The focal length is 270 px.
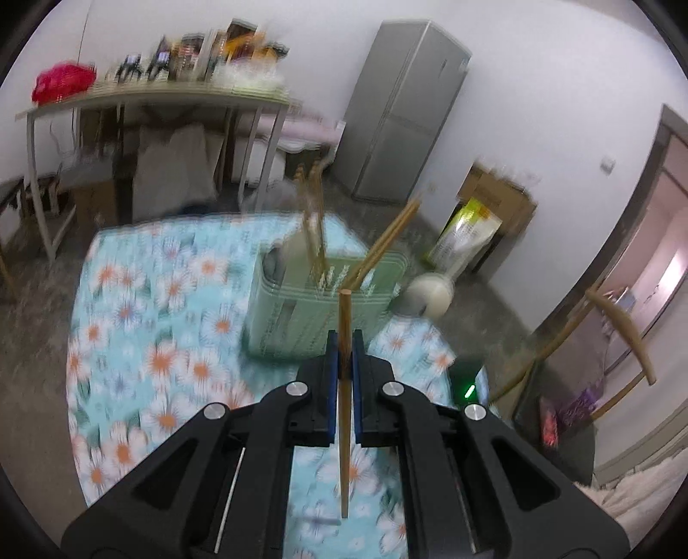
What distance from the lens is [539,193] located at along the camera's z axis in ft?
4.733

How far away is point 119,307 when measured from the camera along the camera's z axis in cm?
26.1

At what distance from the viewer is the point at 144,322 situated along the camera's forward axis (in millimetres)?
264

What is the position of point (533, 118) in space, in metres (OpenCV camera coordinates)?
(1.392, -1.147, 1.329)

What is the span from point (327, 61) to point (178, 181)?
61.55 inches

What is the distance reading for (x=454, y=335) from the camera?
1267 millimetres

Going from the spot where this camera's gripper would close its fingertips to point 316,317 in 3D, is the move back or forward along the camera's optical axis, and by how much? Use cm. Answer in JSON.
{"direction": "forward", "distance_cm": 13.3}

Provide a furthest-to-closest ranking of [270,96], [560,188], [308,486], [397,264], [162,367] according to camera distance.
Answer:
[560,188]
[270,96]
[397,264]
[162,367]
[308,486]

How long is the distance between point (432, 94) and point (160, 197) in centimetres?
203.5

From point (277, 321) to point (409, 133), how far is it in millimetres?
2092

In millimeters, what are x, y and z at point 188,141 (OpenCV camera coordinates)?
(-846, -711, 1103)

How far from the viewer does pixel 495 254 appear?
1.814m

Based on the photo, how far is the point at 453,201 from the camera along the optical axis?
6.806 feet

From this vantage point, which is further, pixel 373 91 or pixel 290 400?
pixel 373 91

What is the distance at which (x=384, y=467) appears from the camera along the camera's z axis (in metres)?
0.246

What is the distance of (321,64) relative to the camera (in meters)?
1.673

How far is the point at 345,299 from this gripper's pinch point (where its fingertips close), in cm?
3.8

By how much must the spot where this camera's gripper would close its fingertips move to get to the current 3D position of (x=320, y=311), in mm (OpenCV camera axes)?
(-25, 2, 126)

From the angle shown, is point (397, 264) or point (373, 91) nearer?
point (397, 264)

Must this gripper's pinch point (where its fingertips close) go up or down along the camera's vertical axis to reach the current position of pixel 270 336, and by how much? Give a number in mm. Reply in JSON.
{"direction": "down", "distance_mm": 34}

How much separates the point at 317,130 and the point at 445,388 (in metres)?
1.975

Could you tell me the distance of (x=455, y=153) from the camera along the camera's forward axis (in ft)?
6.480

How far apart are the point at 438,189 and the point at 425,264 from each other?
2.905ft

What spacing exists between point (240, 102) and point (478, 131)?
6.147 ft

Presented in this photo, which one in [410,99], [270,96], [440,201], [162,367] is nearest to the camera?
[162,367]

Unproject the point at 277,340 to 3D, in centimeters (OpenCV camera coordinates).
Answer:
(-7.6, 7.5, 28.4)

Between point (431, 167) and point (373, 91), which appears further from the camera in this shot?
point (431, 167)
